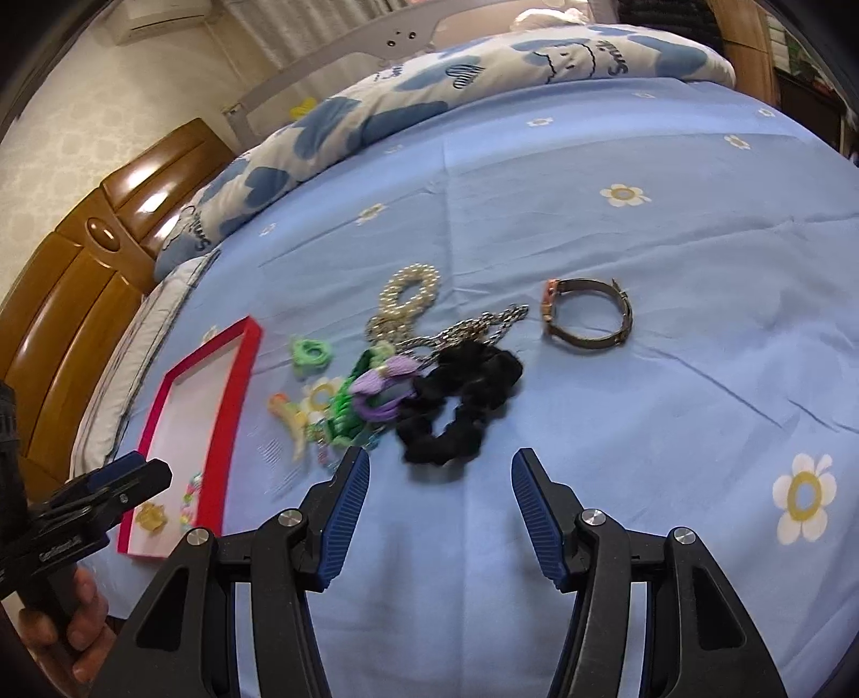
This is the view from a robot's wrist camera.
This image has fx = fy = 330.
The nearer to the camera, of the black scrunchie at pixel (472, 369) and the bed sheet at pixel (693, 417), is the bed sheet.
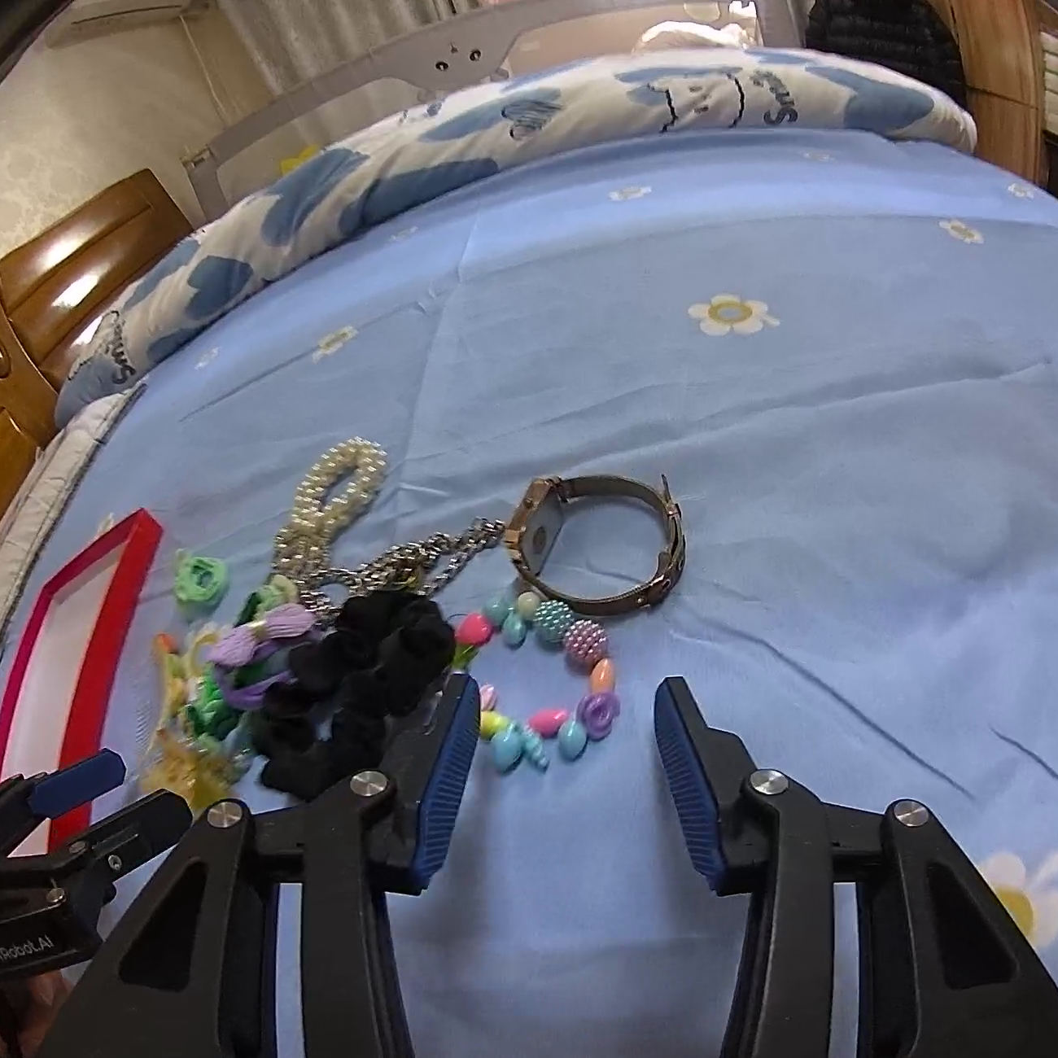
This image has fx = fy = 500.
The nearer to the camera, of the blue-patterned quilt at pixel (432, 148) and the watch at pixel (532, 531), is the watch.
